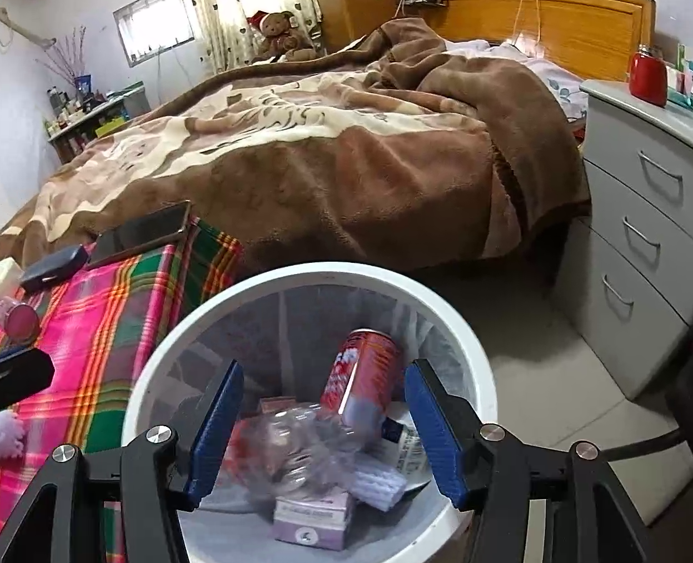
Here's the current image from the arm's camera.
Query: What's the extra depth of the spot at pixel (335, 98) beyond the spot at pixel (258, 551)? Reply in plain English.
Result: I'd say 74 cm.
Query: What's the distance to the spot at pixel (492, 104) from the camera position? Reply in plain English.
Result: Depth: 53 cm.
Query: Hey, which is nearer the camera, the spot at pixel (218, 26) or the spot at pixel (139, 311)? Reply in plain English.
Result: The spot at pixel (139, 311) is in front.
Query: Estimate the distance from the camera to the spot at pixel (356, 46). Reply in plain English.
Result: Roughly 128 cm.
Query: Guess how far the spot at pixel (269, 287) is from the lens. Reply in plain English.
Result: Roughly 27 cm.
